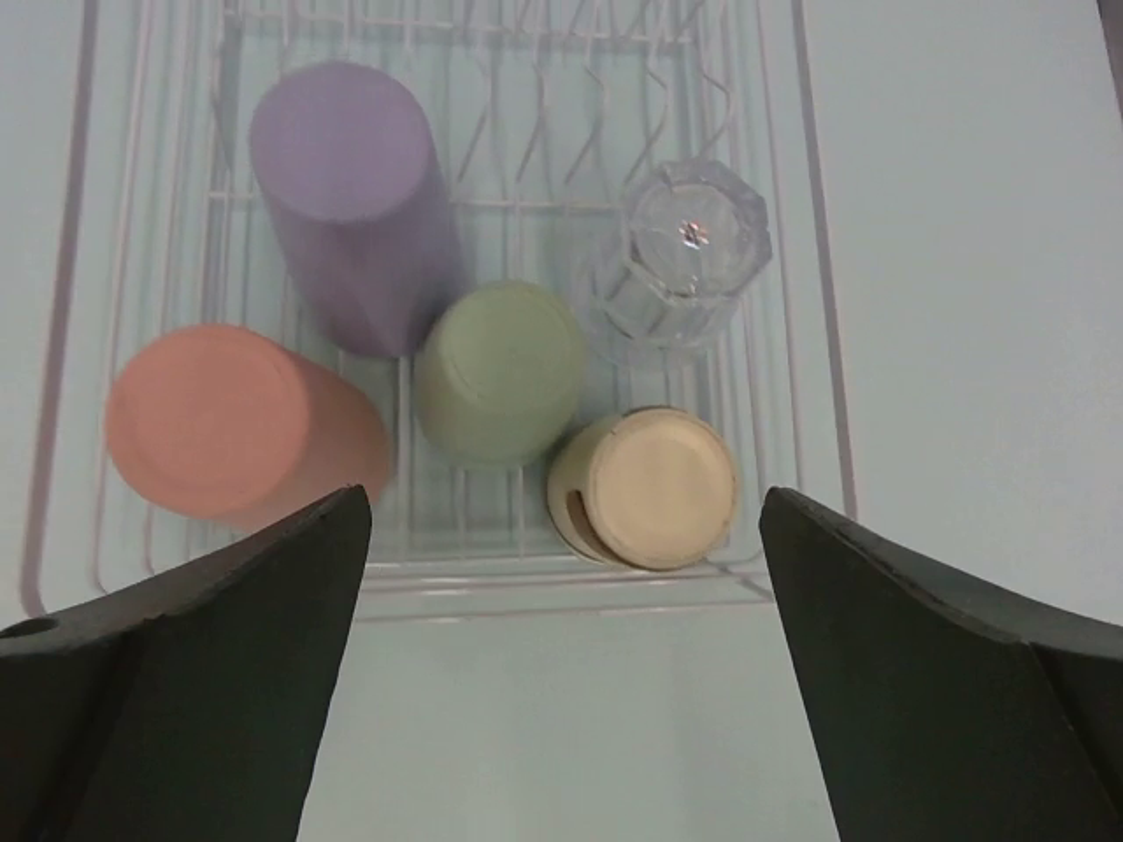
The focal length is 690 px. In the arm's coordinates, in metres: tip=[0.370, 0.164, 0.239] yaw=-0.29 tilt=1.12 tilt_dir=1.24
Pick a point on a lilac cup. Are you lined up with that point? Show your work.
Lilac cup: pixel (341, 139)
Going straight down, the gripper lands at: (539, 549)
Gap right in the image ≈ -0.070 m
Gap up in the image ≈ 0.126 m
Image right, in the arm's axes = (cos(yaw), sin(yaw)) = (cos(-0.29), sin(-0.29)) = (0.958, -0.286)
Image up, in the arm's axes = (-sin(yaw), cos(yaw)) = (0.286, 0.958)
Move = gap right × image right + gap up × image up = -0.070 × (0.958, -0.286) + 0.126 × (0.286, 0.958) = (-0.031, 0.141) m
New position = tip + move = (0.370, 0.164) + (-0.031, 0.141) = (0.339, 0.305) m
Distance to move = √((-0.031)² + 0.141²) = 0.144 m
Lined up (within 0.02 m)? 0.144 ≥ 0.02, so no
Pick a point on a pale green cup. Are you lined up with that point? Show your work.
Pale green cup: pixel (500, 363)
Going straight down, the gripper lands at: (539, 549)
Gap right in the image ≈ -0.017 m
Gap up in the image ≈ 0.061 m
Image right, in the arm's axes = (cos(yaw), sin(yaw)) = (cos(-0.29), sin(-0.29)) = (0.958, -0.286)
Image up, in the arm's axes = (-sin(yaw), cos(yaw)) = (0.286, 0.958)
Move = gap right × image right + gap up × image up = -0.017 × (0.958, -0.286) + 0.061 × (0.286, 0.958) = (0.001, 0.063) m
New position = tip + move = (0.370, 0.164) + (0.001, 0.063) = (0.371, 0.227) m
Distance to move = √(0.001² + 0.063²) = 0.063 m
Lined up (within 0.02 m)? 0.063 ≥ 0.02, so no
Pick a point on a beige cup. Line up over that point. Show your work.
Beige cup: pixel (641, 490)
Going straight down, the gripper lands at: (539, 549)
Gap right in the image ≈ 0.038 m
Gap up in the image ≈ 0.019 m
Image right, in the arm's axes = (cos(yaw), sin(yaw)) = (cos(-0.29), sin(-0.29)) = (0.958, -0.286)
Image up, in the arm's axes = (-sin(yaw), cos(yaw)) = (0.286, 0.958)
Move = gap right × image right + gap up × image up = 0.038 × (0.958, -0.286) + 0.019 × (0.286, 0.958) = (0.042, 0.007) m
New position = tip + move = (0.370, 0.164) + (0.042, 0.007) = (0.412, 0.171) m
Distance to move = √(0.042² + 0.007²) = 0.043 m
Already lined up (within 0.02 m)? 0.043 ≥ 0.02, so no
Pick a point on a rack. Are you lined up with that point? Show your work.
Rack: pixel (551, 97)
Going straight down, the gripper lands at: (539, 549)
Gap right in the image ≈ 0.006 m
Gap up in the image ≈ 0.267 m
Image right, in the arm's axes = (cos(yaw), sin(yaw)) = (cos(-0.29), sin(-0.29)) = (0.958, -0.286)
Image up, in the arm's axes = (-sin(yaw), cos(yaw)) = (0.286, 0.958)
Move = gap right × image right + gap up × image up = 0.006 × (0.958, -0.286) + 0.267 × (0.286, 0.958) = (0.082, 0.254) m
New position = tip + move = (0.370, 0.164) + (0.082, 0.254) = (0.452, 0.418) m
Distance to move = √(0.082² + 0.254²) = 0.267 m
Lined up (within 0.02 m)? 0.267 ≥ 0.02, so no
